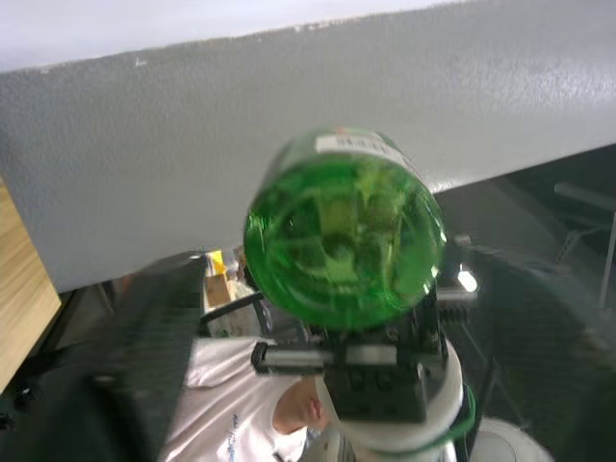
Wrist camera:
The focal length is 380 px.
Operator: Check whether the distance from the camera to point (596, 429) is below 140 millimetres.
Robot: Yes.
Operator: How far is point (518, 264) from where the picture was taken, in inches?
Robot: 3.2
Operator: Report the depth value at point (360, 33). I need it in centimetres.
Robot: 62.5
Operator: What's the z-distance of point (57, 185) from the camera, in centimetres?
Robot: 60.1
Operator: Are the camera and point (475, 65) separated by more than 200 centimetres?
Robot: No.
